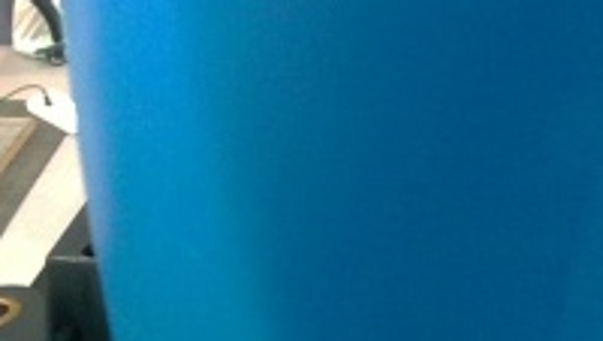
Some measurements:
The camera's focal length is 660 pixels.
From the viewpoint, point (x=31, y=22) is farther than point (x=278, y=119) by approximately 2.05 meters.
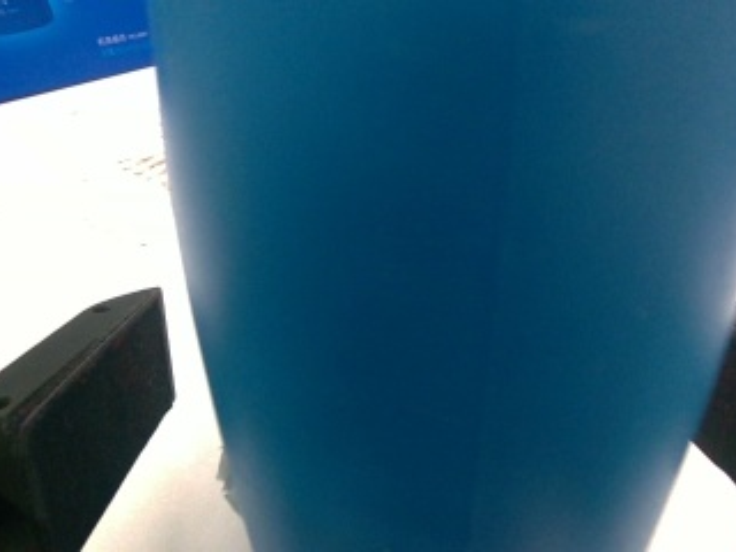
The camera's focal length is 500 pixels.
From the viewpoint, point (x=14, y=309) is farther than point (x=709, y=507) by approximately 0.06 meters.
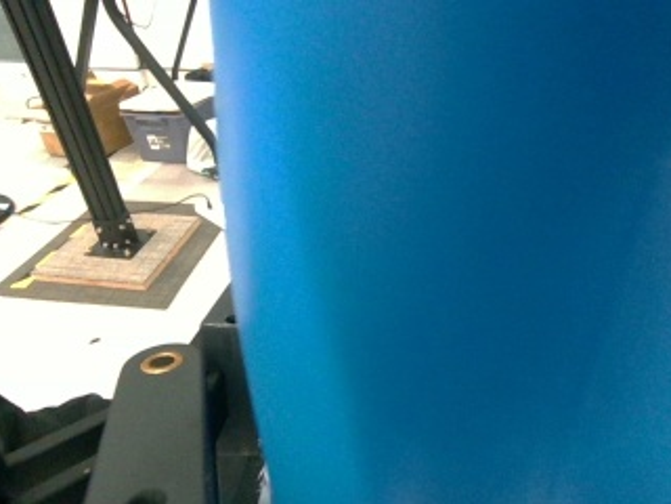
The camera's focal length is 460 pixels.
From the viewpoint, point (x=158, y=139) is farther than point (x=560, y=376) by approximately 2.27 meters.
